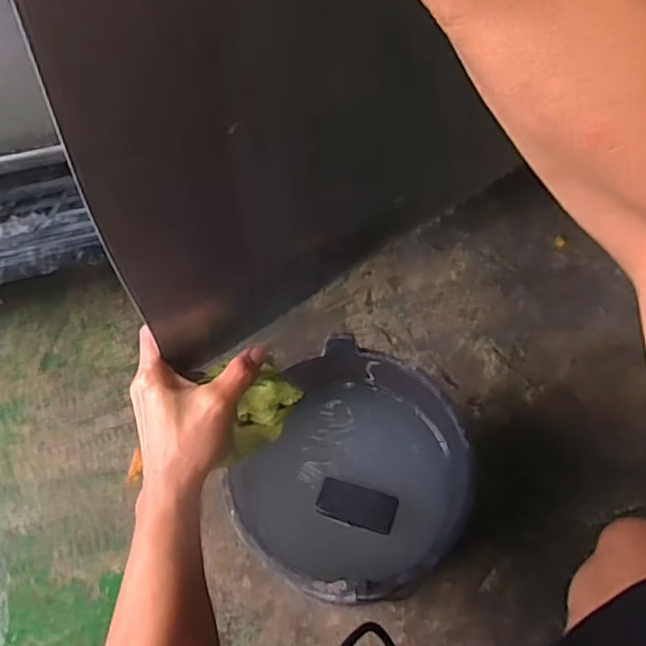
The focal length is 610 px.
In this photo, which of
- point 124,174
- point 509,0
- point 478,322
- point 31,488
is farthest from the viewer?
point 478,322

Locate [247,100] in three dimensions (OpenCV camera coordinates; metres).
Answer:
(-0.046, -0.135, 0.369)

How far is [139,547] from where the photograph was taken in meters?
0.447

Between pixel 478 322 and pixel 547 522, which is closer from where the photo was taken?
pixel 547 522

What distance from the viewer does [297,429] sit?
0.840 meters

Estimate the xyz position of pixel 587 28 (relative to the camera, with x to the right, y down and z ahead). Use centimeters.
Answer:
(8.1, -9.1, 18.7)

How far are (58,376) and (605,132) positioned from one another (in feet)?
3.623

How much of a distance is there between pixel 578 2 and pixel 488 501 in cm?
91.1

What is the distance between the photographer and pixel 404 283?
121.9cm

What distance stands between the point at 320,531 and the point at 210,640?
34.1 centimetres

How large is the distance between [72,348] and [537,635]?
92.6 cm

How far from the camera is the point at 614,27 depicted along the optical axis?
185 mm

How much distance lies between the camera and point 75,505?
1.009m

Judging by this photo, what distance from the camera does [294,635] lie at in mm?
906

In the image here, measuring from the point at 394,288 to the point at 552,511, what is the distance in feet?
1.626

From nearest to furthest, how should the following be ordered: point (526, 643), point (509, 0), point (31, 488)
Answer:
point (509, 0)
point (526, 643)
point (31, 488)

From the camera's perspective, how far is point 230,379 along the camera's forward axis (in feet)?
1.558

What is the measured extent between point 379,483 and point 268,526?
0.513 ft

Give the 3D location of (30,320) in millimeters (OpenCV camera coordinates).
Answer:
(-575, -6, 1194)

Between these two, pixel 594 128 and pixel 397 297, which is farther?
pixel 397 297

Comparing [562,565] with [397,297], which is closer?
[562,565]

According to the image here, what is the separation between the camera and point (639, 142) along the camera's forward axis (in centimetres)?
20.0

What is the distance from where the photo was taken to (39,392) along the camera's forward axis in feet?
3.647
